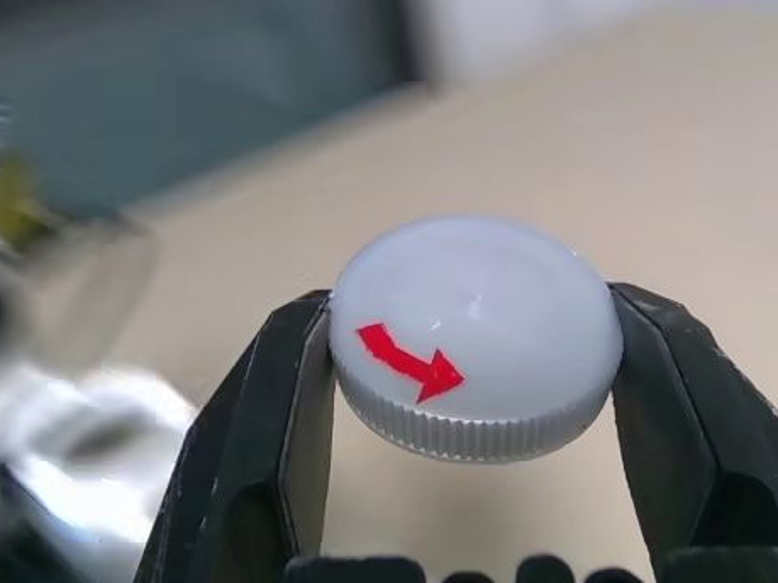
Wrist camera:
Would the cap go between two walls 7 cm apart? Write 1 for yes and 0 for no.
1

